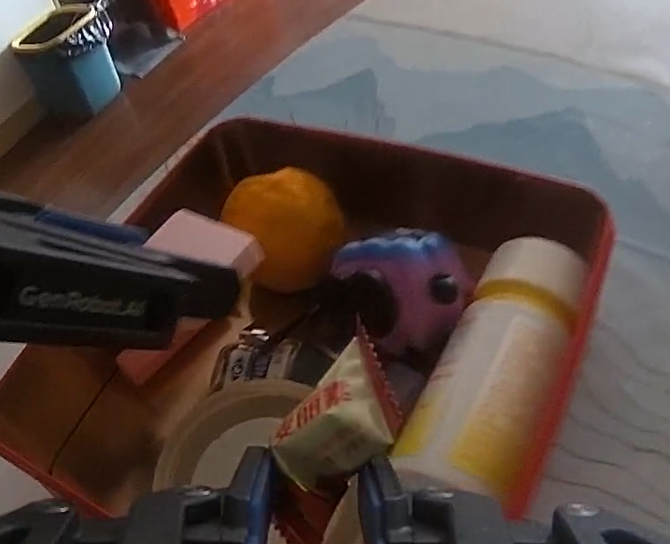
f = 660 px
Q: Calculate the distance from the surface at (34, 3) to the surface at (5, 446). Give it in centimetres. Digits only.
A: 192.4
Q: Work out how far the surface at (73, 178) is from the camera's viewpoint. Give it in centimetres. Digits only.
A: 166.4
Q: What's the distance to the surface at (493, 534) from the camera position in centimetres? Digits only.
A: 8.1
Q: Depth estimate for the surface at (511, 398), please. Give it in centimetres. Digits only.
A: 19.8
Q: Answer this for the image: the surface at (5, 446) closer to the camera than the surface at (65, 451)? True or false?
A: true
